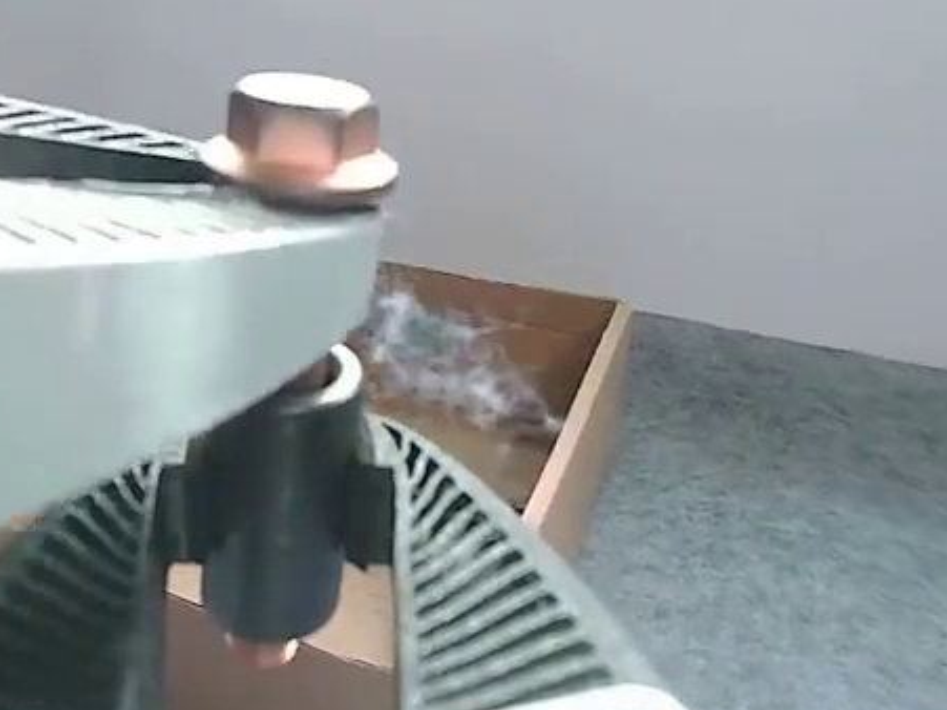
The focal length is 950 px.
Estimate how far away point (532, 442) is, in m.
0.390
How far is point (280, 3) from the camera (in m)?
0.480
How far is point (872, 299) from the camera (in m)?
0.431
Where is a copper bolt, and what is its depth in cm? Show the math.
Pixel: (299, 141)
Opposite edges: (227, 125), (383, 151)
Span in the image = √((383 - 227)² + (151 - 125)²) = 158 px
Real span ≈ 1.6 cm
Distance = focal length × real span / span in the image = 950 × 1.6 / 158 = 9.6 cm
